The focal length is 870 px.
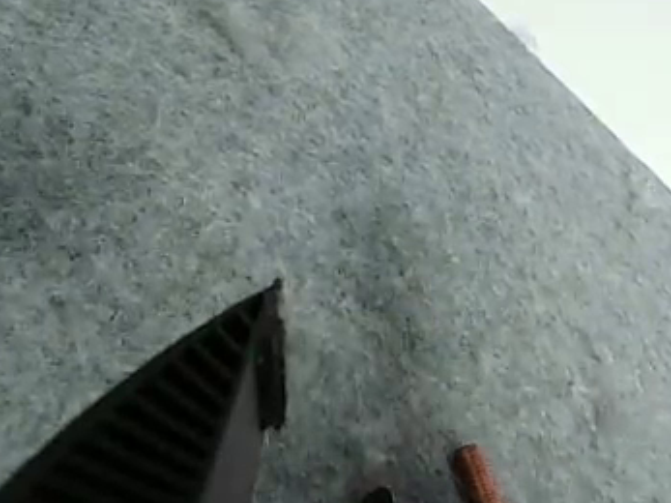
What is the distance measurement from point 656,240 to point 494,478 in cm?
20.2

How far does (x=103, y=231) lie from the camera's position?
23.4 centimetres

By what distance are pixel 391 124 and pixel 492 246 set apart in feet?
0.205

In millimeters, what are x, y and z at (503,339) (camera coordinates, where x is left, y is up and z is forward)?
(-61, -32, 320)

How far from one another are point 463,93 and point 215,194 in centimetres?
16.4

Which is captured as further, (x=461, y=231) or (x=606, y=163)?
(x=606, y=163)

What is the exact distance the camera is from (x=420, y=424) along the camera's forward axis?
0.273m

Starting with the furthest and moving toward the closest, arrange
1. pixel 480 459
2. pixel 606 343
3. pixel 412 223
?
1. pixel 606 343
2. pixel 412 223
3. pixel 480 459

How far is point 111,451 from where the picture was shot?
0.320ft

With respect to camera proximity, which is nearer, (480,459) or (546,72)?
(480,459)

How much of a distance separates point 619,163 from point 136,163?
288mm

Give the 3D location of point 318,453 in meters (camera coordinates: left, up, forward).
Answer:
(0.005, -0.055, 0.244)

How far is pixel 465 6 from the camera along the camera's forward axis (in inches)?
16.94

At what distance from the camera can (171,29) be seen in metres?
0.288

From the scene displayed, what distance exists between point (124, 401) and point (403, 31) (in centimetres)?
30.5

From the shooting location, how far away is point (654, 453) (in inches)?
13.56

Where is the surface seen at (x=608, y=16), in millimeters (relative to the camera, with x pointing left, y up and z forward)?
(-137, 118, 430)

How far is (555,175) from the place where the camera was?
0.405 metres

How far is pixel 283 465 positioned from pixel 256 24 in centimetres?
16.4

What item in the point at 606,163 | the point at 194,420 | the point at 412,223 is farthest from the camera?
the point at 606,163

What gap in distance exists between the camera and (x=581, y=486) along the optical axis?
30.7 cm

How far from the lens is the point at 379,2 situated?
0.381 m

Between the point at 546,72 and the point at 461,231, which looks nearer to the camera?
the point at 461,231
